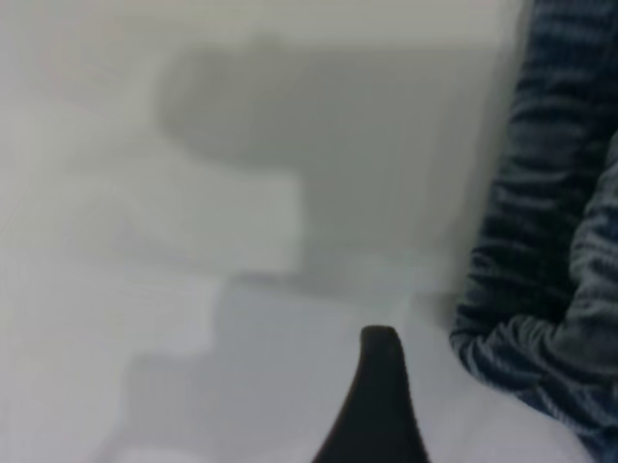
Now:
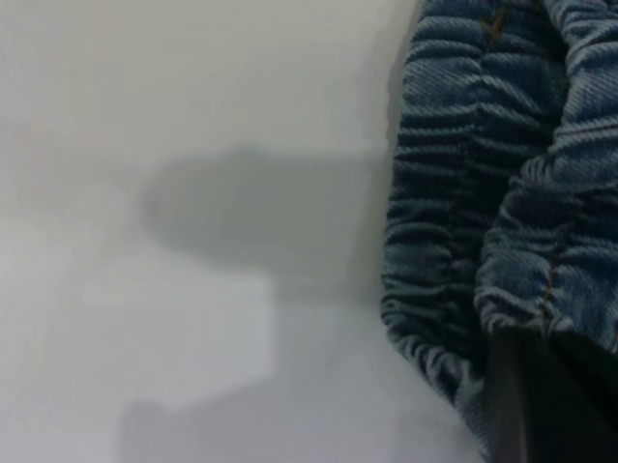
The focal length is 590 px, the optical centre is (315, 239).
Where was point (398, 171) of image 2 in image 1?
[537, 34]
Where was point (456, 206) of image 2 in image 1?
[605, 76]
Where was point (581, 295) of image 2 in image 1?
out of view
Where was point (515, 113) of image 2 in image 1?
out of view
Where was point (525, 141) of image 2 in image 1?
out of view
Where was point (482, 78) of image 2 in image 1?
out of view
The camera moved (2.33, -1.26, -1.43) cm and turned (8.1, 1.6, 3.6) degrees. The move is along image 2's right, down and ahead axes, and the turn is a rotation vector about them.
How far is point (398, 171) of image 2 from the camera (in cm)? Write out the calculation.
Match in image 1: (537, 34)
Lens distortion: small
Without the rotation = (537, 34) rotated by (-8.1, -1.6, -3.6) degrees = (500, 113)
Disparity in x = 500 − 398 = 102 px
Pixels from centre = 500 − 315 = 185 px
Depth = (focal length × move right − pixels from centre × move ahead) ÷ disparity = (590 × 2.33 − 185 × (-1.43)) ÷ 102 = (1374.7 − (-264.55)) ÷ 102 = 1639.25 ÷ 102 = 16.1 cm
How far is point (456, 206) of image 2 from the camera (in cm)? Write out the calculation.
Match in image 1: (605, 76)
Lens distortion: small
Without the rotation = (605, 76) rotated by (-8.1, -1.6, -3.6) degrees = (569, 148)
Disparity in x = 569 − 456 = 113 px
Pixels from centre = 569 − 315 = 254 px
Depth = (focal length × move right − pixels from centre × move ahead) ÷ disparity = (590 × 2.33 − 254 × (-1.43)) ÷ 113 = (1374.7 − (-363.22)) ÷ 113 = 1737.92 ÷ 113 = 15.4 cm
